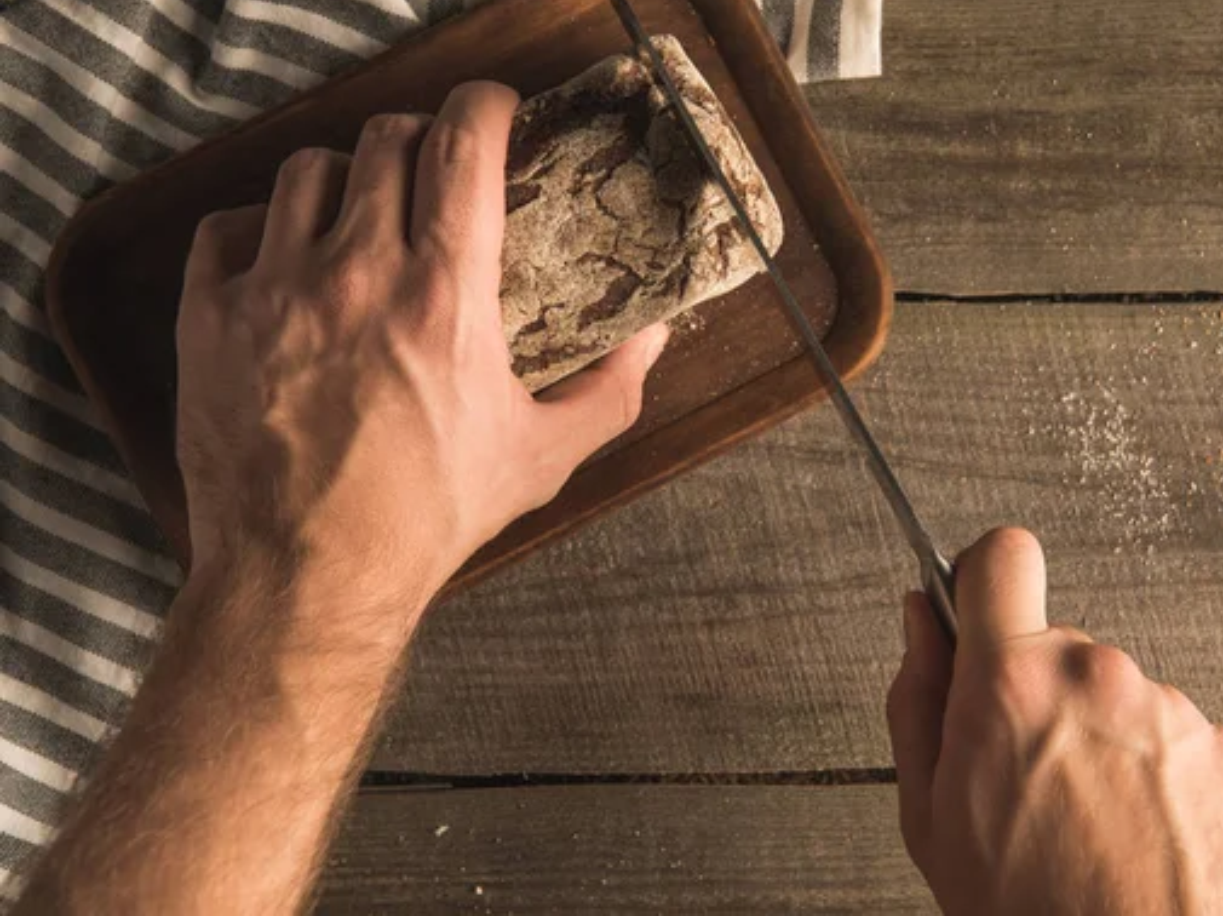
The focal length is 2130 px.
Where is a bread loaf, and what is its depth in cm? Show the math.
Location: (618, 214)
Endpoints: (531, 388), (693, 66)
Size in the image = √((693 − 531)² + (388 − 66)²) = 360 px
True size ≈ 10.2 cm
Distance from the camera = focal length × true size ÷ size in the image = 2130 × 10.2 ÷ 360 = 60.4 cm
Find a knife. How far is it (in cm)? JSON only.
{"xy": [805, 330], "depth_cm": 60.4}
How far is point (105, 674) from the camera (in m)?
0.648
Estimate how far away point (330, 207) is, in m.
0.611
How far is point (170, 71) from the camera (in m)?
0.639
